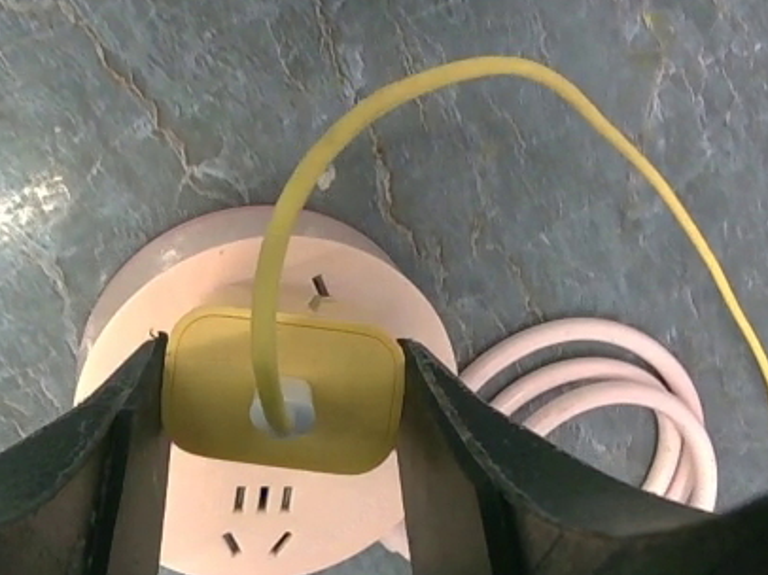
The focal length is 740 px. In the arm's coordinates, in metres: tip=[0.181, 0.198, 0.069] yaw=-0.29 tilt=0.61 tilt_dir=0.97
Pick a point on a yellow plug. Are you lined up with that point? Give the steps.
Yellow plug: at (343, 360)
Going straight down, the gripper lands at: (286, 360)
Error right in the picture ~ 0.007 m
Error up in the picture ~ 0.009 m
Picture right, in the arm's axes = (cos(yaw), sin(yaw)) = (cos(-0.29), sin(-0.29)) = (0.958, -0.286)
Picture up, in the arm's axes = (-sin(yaw), cos(yaw)) = (0.286, 0.958)
Move = error right * picture right + error up * picture up = 0.007 * (0.958, -0.286) + 0.009 * (0.286, 0.958) = (0.009, 0.007) m
Target = tip + move = (0.181, 0.198) + (0.009, 0.007) = (0.190, 0.205) m
Distance to move = sqrt(0.009**2 + 0.007**2) = 0.011 m
Lined up (within 0.02 m)? 0.011 < 0.02, so yes
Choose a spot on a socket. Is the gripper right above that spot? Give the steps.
Socket: at (243, 521)
Going straight down, the gripper lands at: (286, 360)
Error right in the picture ~ -0.005 m
Error up in the picture ~ -0.061 m
Picture right, in the arm's axes = (cos(yaw), sin(yaw)) = (cos(-0.29), sin(-0.29)) = (0.958, -0.286)
Picture up, in the arm's axes = (-sin(yaw), cos(yaw)) = (0.286, 0.958)
Move = error right * picture right + error up * picture up = -0.005 * (0.958, -0.286) + (-0.061) * (0.286, 0.958) = (-0.022, -0.057) m
Target = tip + move = (0.181, 0.198) + (-0.022, -0.057) = (0.159, 0.141) m
Distance to move = sqrt((-0.022)**2 + (-0.057)**2) = 0.061 m
Lined up (within 0.02 m)? 0.061 >= 0.02, so no
